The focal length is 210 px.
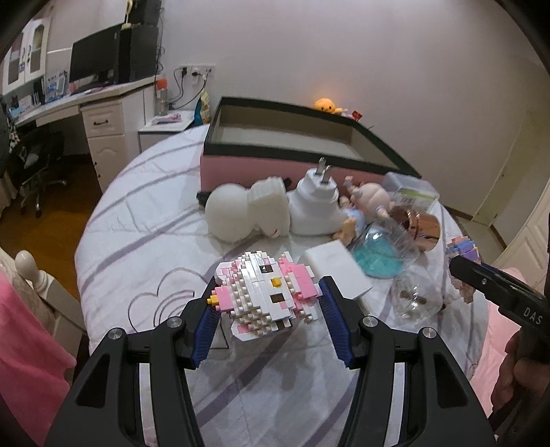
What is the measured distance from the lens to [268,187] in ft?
0.519

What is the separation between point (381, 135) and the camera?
1.410 m

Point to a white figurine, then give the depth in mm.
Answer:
[241, 213], 158 mm

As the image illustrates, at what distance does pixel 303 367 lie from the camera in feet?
0.355

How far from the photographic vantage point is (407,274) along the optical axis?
7.10 inches

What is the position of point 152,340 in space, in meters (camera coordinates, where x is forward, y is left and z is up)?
(0.061, 0.044, -0.042)

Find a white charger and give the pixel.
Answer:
(335, 270)

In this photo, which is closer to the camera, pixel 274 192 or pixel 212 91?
pixel 274 192

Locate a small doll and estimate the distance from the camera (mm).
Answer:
[364,203], 194 mm

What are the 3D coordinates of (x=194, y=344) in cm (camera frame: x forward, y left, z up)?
(6.7, 2.9, -4.4)

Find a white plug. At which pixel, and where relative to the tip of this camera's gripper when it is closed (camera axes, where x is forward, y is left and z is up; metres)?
[315,206], offset (0.045, -0.038, 0.051)

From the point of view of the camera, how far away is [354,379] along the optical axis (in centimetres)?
10.3

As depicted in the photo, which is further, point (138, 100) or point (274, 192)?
point (138, 100)

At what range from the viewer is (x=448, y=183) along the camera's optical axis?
1684 millimetres

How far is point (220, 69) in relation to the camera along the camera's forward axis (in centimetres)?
108.3

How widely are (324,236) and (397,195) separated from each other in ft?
0.328

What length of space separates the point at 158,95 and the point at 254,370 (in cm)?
150.5

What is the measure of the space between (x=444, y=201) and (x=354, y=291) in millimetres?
2674

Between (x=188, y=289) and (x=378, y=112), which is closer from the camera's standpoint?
(x=188, y=289)

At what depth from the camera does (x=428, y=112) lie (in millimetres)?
1209

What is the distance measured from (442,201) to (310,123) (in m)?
2.429
